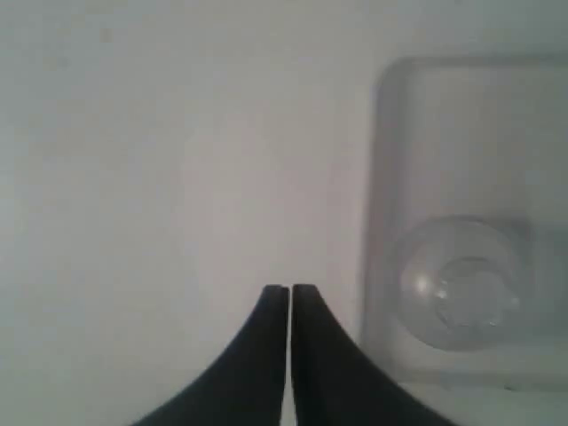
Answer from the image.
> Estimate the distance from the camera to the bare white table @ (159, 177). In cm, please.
35.3 centimeters
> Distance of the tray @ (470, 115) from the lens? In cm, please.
31.4 centimeters
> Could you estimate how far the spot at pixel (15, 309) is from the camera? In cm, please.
36.8 centimeters
